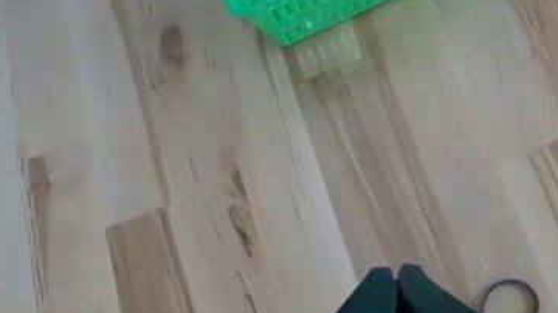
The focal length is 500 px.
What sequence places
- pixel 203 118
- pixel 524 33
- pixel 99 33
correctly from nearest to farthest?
pixel 524 33 < pixel 203 118 < pixel 99 33

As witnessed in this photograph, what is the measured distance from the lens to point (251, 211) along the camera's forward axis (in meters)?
0.284

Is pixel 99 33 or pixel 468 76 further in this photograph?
pixel 99 33

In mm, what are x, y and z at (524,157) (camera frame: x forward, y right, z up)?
(246, 127, 0)

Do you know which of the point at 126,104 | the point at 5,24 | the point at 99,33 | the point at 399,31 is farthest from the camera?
the point at 5,24

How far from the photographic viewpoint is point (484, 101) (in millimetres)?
263

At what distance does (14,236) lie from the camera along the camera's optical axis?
0.327m

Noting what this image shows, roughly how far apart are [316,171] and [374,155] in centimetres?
3.3

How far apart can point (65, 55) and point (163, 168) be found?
114mm

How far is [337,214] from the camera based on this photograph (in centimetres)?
26.8

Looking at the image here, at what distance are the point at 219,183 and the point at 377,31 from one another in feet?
0.416

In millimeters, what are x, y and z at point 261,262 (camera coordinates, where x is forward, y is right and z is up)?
(273, -9, -58)

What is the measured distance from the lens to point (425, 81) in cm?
27.7

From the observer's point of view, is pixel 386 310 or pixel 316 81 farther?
pixel 316 81

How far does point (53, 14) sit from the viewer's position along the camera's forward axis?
377mm

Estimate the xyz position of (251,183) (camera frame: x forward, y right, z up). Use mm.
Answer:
(290, -14, -16)

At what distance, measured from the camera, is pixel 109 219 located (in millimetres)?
311

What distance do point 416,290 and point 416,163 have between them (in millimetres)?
186

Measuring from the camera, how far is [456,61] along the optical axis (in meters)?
0.275

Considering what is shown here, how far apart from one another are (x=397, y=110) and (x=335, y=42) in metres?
0.058

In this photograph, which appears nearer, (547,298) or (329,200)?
(547,298)

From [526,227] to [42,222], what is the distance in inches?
10.99

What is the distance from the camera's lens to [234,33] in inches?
12.84
